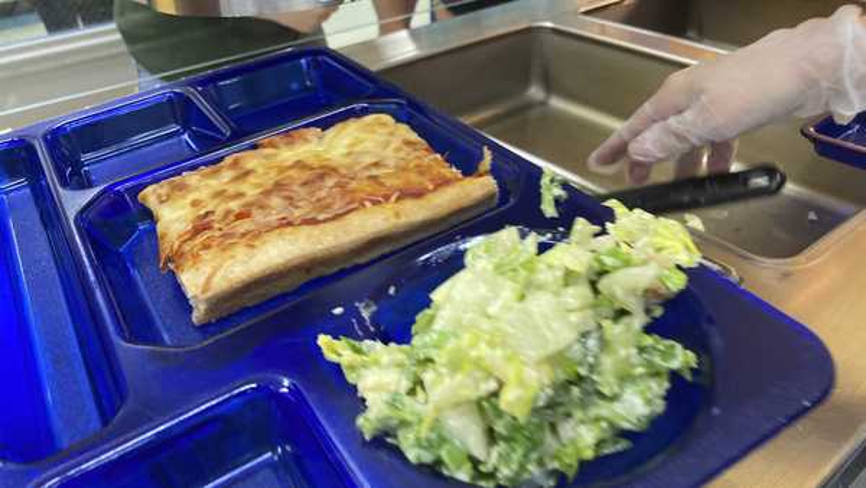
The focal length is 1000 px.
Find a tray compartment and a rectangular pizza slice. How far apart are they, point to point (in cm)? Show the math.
Tray compartment: at (163, 296), depth ≈ 43.8 cm
Rectangular pizza slice: at (306, 210), depth ≈ 44.6 cm
Gap in the image plane ≈ 7.2 cm
Depth gap = 44.6 − 43.8 = 0.8 cm
Distance = √(gap in the image plane² + depth gap²) = √(7.2² + 0.8²) = 7.2 cm
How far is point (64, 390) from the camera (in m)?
0.411
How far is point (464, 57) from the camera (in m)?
0.668
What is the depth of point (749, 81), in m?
0.513
